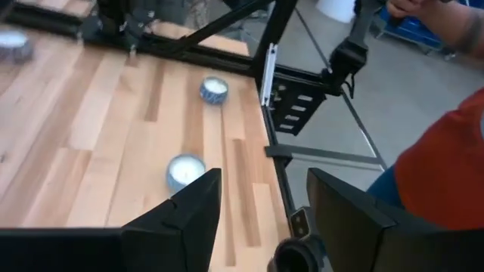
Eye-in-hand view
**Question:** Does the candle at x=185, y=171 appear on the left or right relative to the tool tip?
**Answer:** left

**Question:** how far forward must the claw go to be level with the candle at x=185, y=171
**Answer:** 10.2 inches

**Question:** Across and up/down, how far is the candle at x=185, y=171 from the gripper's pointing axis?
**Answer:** left: 4.1 inches, down: 5.1 inches

